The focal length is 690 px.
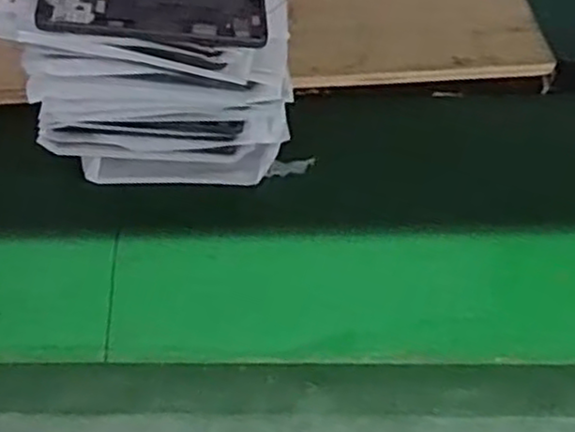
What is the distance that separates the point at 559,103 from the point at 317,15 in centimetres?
25.3

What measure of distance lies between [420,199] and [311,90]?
15.6 cm

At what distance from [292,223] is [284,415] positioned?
0.278m

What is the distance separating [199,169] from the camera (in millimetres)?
635

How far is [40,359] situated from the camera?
506 mm

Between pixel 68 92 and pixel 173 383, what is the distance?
0.797 feet

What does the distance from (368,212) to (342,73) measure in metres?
0.141

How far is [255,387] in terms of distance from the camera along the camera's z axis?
509mm

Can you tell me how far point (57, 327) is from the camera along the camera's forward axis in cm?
52.1

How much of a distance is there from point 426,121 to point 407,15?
11.5 centimetres

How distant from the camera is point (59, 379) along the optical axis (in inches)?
19.68

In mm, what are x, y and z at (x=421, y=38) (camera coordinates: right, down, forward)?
(128, -174, 748)

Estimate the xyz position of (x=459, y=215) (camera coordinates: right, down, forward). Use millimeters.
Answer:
(169, 3, 752)

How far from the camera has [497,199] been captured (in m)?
0.769

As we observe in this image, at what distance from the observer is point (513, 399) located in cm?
52.5

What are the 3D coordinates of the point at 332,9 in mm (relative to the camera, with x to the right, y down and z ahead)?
(40, -207, 747)

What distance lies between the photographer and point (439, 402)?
51.4 cm

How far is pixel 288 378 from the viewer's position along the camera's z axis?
517 mm
